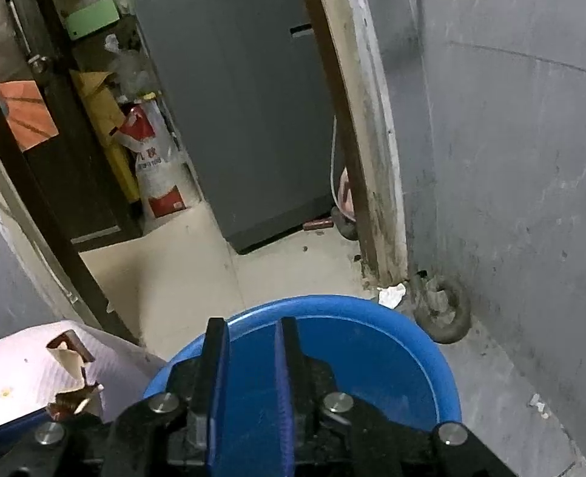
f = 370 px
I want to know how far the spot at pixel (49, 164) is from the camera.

1.223 m

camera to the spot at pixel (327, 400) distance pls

0.078 m

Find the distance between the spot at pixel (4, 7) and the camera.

0.856 m

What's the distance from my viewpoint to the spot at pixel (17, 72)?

1.002 m

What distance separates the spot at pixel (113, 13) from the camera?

1.266 m

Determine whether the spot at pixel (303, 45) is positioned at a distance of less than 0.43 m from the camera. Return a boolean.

False

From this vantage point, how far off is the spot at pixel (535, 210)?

0.481 m

